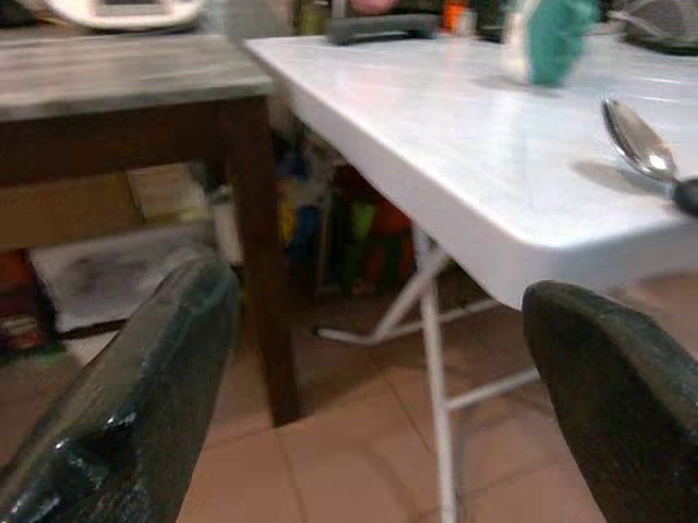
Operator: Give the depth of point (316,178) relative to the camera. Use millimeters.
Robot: Approximately 947 mm
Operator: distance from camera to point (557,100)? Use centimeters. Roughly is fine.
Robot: Approximately 45 cm
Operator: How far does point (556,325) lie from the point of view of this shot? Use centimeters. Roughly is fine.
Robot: Approximately 9 cm
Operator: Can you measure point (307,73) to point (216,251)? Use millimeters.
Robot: Approximately 569 mm
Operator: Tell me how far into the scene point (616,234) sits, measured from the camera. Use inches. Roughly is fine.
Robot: Approximately 9 in
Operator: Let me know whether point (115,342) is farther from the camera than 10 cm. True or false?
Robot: False
